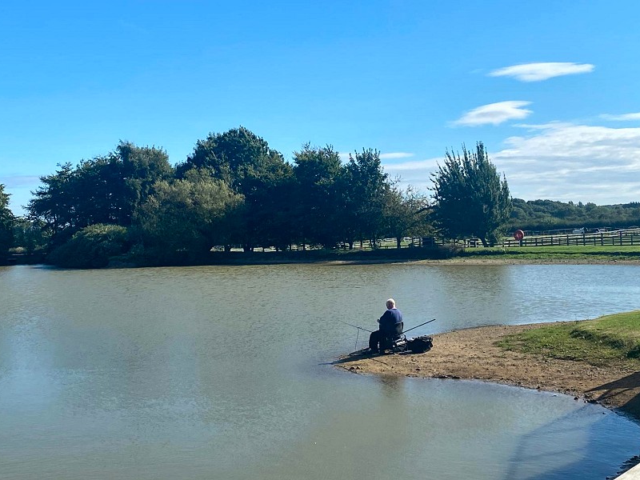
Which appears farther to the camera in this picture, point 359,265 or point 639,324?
point 359,265

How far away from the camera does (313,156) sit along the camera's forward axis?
224 feet

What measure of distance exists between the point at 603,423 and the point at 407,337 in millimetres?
9233

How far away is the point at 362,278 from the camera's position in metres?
41.6

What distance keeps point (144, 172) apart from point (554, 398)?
72.2 meters

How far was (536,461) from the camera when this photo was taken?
9.66m

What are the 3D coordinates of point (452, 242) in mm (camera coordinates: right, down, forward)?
(12831, 192, 62062)

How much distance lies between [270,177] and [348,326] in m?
50.4

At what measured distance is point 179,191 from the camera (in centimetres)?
6617

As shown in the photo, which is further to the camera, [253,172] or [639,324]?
[253,172]

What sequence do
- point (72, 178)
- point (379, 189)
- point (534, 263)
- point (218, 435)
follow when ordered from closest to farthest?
point (218, 435), point (534, 263), point (379, 189), point (72, 178)

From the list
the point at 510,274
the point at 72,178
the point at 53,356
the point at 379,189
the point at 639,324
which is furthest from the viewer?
the point at 72,178

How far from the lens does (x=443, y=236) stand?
62412 mm

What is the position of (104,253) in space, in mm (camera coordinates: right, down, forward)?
(-21956, 1343, 65478)

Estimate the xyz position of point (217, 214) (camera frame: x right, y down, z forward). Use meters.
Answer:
(-10.39, -2.63, 64.89)

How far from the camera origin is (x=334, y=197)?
6518 centimetres

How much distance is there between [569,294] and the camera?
29.0m

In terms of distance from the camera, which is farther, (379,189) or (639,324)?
(379,189)

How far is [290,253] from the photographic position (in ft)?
220

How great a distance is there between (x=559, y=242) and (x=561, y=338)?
150 feet

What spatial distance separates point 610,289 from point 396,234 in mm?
33746

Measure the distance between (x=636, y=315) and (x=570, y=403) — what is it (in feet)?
19.6

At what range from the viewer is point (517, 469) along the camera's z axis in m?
9.36
